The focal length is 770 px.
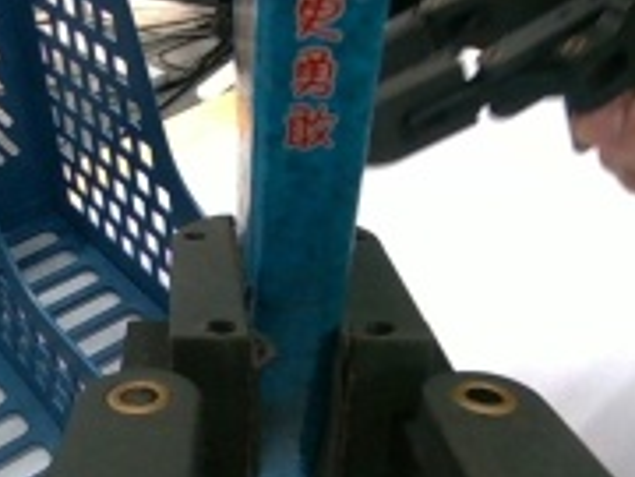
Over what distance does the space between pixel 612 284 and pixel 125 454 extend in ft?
1.390

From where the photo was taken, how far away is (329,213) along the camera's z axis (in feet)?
0.276

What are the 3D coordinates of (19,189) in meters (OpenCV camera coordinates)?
(-0.177, -0.030, 0.439)

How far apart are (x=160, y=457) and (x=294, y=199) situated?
31 millimetres

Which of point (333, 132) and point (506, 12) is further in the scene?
point (506, 12)

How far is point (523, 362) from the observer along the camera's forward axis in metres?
0.398

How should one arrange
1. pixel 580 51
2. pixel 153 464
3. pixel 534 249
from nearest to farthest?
pixel 153 464, pixel 580 51, pixel 534 249

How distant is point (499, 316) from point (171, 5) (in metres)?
2.185

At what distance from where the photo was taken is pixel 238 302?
0.296ft

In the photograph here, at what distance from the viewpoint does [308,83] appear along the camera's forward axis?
0.076 m

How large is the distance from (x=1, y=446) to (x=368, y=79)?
1.036ft

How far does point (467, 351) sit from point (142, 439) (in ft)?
1.143

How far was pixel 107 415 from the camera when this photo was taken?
7.1 centimetres

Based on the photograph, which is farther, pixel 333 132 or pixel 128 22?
pixel 128 22

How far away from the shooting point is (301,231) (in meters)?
0.085

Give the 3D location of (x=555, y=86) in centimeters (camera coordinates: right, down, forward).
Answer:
(6.5, -4.2, 22.7)

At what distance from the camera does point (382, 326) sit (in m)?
0.091

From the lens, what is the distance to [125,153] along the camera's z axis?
36.1 cm

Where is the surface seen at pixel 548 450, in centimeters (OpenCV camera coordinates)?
(2.1, 1.9, 7.2)

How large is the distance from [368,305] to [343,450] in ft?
0.058

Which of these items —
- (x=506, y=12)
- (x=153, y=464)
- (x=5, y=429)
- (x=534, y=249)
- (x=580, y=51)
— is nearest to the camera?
(x=153, y=464)

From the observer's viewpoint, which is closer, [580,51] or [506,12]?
[580,51]

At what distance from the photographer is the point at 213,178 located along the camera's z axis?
52.5 cm
